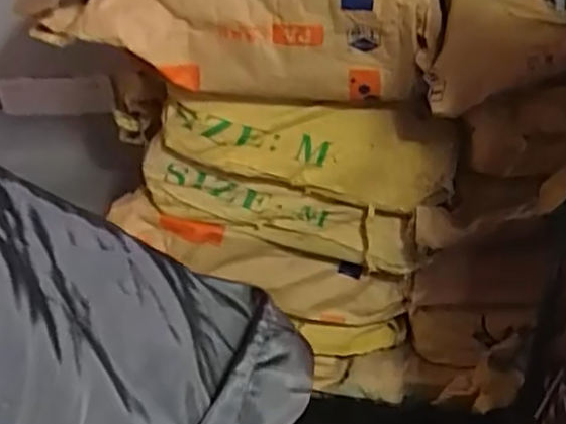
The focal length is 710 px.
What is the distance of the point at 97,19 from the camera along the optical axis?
104.5 cm

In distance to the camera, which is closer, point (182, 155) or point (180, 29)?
point (180, 29)

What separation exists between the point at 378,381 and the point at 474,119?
577 millimetres

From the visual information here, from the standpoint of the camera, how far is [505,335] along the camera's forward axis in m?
1.226

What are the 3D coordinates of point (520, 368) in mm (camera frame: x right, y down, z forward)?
(414, 274, 1196)

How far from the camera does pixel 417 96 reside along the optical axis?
96.7cm

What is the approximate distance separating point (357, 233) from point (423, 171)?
180mm

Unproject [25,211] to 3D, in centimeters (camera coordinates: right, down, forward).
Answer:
(-8.4, 0.0, 25.8)

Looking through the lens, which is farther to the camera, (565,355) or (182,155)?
(182,155)

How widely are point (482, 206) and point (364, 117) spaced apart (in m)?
0.227

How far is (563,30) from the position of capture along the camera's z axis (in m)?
0.911

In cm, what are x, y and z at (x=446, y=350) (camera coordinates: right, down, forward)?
(30.3, 25.5, 128.4)

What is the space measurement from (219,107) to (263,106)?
0.229 ft

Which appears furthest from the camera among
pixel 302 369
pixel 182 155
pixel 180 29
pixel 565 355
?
pixel 182 155

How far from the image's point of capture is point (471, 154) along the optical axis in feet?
3.534

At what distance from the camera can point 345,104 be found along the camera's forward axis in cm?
104.7

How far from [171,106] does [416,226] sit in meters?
0.436

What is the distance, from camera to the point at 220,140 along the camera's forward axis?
1.113 metres

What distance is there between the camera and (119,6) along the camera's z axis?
1028 millimetres

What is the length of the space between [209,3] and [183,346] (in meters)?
0.793

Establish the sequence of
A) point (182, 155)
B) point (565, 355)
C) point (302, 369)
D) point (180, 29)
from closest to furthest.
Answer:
point (302, 369)
point (565, 355)
point (180, 29)
point (182, 155)

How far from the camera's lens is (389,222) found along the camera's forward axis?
112.4cm
